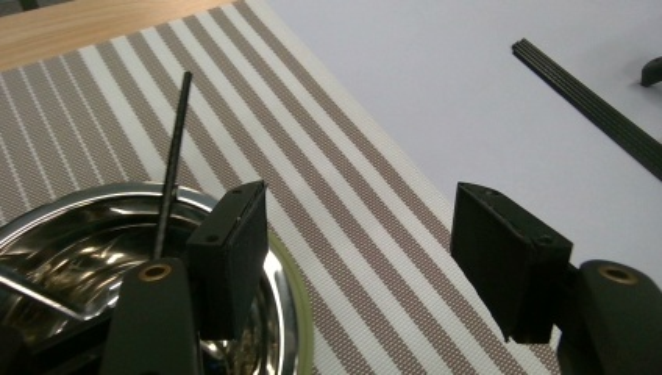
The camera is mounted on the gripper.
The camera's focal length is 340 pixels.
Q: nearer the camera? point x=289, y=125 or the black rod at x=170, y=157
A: It's the black rod at x=170, y=157.
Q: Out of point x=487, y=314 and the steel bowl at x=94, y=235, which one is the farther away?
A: Looks like point x=487, y=314.
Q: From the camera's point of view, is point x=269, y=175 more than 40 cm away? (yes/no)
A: no
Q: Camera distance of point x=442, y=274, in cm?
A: The camera is 20.0 cm from point x=442, y=274.
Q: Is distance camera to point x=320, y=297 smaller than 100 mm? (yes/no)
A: no
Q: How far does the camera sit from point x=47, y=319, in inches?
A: That's 5.9 in.
